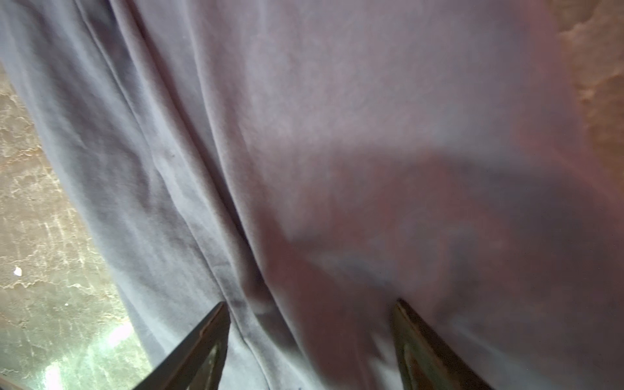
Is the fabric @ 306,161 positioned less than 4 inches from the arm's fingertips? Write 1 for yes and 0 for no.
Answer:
1
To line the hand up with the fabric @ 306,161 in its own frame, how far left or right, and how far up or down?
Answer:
0.1 inches to the left, 2.3 inches up
